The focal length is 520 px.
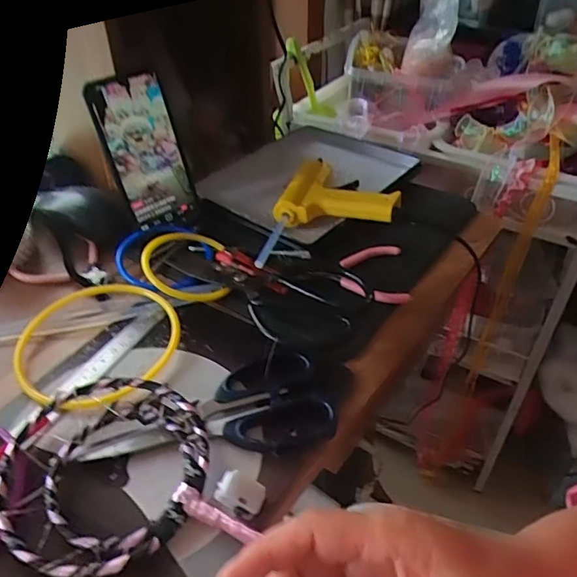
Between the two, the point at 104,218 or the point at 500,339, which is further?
the point at 500,339

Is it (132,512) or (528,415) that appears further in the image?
(528,415)

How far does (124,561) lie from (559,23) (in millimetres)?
1111

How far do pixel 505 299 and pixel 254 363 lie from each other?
1.950 feet

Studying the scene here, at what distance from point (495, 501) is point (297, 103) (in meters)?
0.865

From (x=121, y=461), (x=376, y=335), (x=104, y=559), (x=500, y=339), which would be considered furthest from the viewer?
(x=500, y=339)

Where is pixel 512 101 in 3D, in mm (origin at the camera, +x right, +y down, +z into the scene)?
(317, -264, 729)

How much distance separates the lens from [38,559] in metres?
0.289

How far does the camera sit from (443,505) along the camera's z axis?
3.534 ft

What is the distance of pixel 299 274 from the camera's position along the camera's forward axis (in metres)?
0.483

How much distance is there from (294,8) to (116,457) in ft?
2.852

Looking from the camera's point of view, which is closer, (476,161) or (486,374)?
(476,161)

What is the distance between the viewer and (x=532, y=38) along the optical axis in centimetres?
72.3

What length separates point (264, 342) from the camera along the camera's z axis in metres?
0.409

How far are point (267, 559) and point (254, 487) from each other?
3.86 inches

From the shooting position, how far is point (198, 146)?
0.646m

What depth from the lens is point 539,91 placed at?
700 mm

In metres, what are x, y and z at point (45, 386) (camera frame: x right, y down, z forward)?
(-0.183, 0.074, 0.388)

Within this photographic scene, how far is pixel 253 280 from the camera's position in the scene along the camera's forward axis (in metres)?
0.462

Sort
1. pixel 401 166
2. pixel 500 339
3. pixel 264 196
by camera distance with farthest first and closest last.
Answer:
1. pixel 500 339
2. pixel 401 166
3. pixel 264 196

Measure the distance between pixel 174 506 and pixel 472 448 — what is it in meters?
0.876

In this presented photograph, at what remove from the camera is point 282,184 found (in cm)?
62.2

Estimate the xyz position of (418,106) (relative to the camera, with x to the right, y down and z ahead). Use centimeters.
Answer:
(19.8, -27.7, 78.2)
